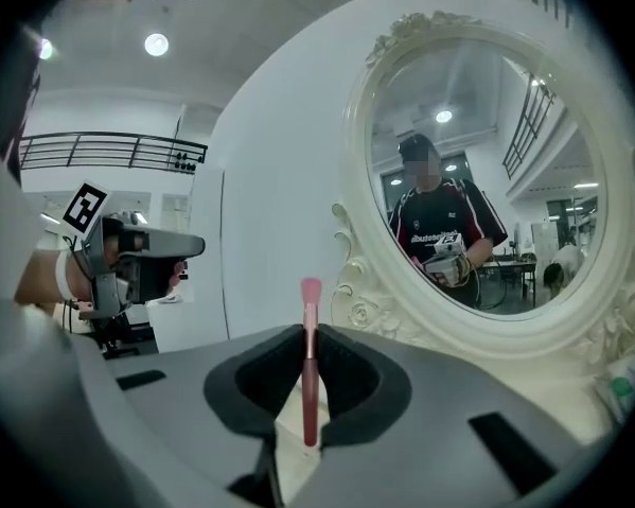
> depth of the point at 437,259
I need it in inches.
roughly 9.2 in
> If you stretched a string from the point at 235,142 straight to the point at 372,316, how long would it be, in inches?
roughly 54.9 in
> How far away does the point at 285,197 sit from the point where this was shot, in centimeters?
roughly 51.9 cm
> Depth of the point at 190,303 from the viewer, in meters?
roughly 0.988 m
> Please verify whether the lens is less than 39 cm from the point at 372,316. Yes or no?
yes
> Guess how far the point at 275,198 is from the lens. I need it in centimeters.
roughly 56.8 cm
